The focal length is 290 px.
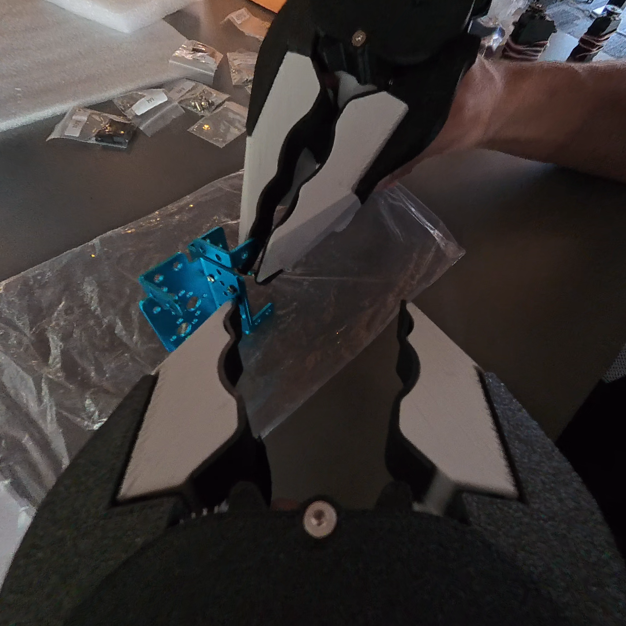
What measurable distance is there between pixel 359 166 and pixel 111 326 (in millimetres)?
164

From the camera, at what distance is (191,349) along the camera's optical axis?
99 mm

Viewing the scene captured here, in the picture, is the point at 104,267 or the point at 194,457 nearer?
the point at 194,457

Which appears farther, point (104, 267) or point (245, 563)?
point (104, 267)

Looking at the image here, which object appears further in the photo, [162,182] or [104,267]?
[162,182]

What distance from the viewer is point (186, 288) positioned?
14.5cm

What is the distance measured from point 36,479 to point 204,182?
0.696 feet

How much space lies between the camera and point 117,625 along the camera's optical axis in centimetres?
3.9

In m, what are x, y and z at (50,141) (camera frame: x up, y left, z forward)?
(0.135, 0.207, 0.250)

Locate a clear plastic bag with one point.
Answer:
[49,337]

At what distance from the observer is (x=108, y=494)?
2.30 inches

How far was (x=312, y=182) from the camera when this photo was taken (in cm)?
13.9

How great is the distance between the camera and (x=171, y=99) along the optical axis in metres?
0.27

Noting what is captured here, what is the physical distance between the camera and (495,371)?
0.598 feet

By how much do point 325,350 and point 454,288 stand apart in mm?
107

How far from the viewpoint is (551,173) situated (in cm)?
28.5

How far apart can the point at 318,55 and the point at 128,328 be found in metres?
0.17

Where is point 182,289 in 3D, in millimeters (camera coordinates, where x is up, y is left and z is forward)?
(10, 62, 143)
